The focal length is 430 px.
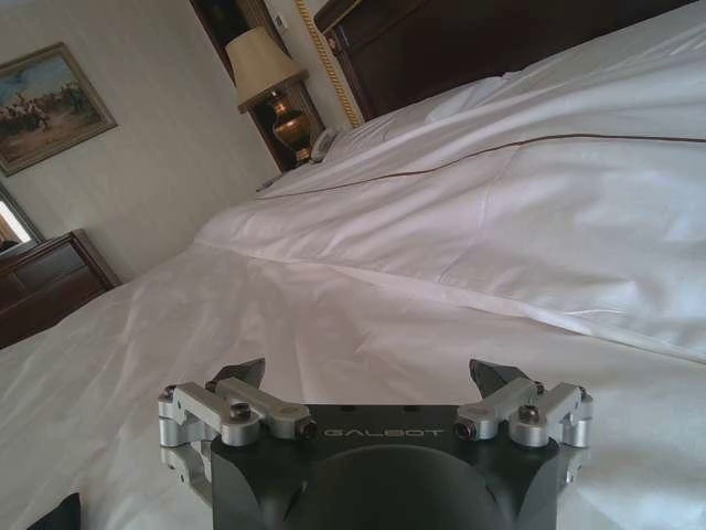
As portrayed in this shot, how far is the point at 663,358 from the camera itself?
0.826 ft

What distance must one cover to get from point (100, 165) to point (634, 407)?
3.576 meters

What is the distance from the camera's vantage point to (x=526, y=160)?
40.9cm

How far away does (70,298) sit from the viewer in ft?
9.019

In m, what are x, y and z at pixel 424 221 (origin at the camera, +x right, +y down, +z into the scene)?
(0.086, -0.053, 0.493)

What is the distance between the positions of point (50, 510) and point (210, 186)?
3271 millimetres

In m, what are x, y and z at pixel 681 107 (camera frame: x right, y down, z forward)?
(0.268, -0.129, 0.346)

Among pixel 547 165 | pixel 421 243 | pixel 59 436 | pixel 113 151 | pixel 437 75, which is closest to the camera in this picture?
pixel 547 165

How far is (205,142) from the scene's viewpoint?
3.408 m

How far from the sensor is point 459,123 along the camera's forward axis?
2.311ft

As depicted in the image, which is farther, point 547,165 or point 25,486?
point 25,486

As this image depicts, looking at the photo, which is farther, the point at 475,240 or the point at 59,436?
the point at 59,436

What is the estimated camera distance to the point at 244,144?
3537 millimetres

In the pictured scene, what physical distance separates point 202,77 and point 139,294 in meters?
2.775

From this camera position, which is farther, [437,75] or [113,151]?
[113,151]

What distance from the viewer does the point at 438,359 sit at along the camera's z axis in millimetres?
351

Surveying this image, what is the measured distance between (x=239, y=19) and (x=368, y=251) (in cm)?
335.8

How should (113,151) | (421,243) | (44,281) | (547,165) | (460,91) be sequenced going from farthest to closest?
(113,151) → (44,281) → (460,91) → (421,243) → (547,165)

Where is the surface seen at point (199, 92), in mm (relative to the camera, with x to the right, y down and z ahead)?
(-1162, -1367, 3344)

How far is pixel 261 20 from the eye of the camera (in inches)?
95.93

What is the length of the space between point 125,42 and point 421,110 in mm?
2776

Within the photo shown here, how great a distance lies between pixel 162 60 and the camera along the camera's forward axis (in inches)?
126.44

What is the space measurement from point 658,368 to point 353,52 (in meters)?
1.921
